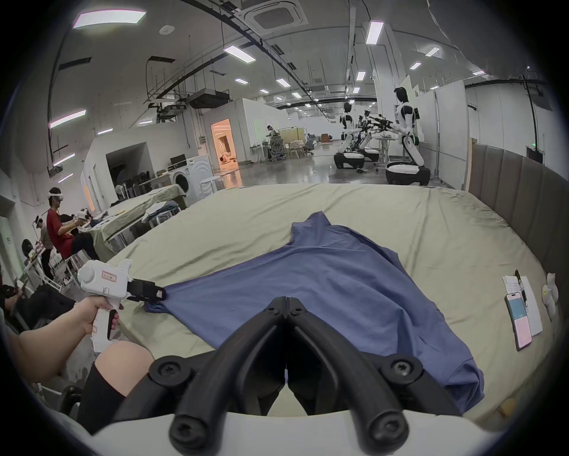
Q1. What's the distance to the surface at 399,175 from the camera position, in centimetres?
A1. ~200.8 centimetres

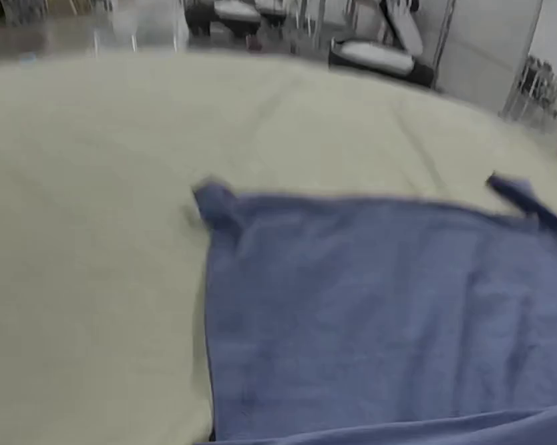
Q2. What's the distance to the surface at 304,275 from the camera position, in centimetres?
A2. ~27.6 centimetres

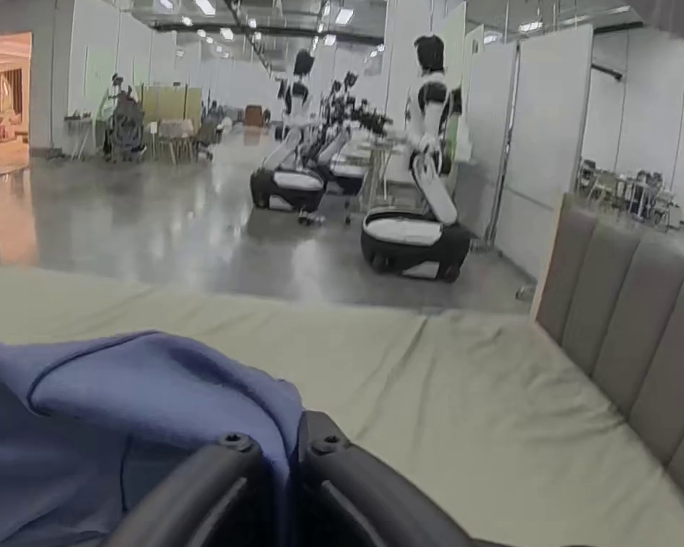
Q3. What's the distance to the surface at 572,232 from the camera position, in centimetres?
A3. ~101.0 centimetres

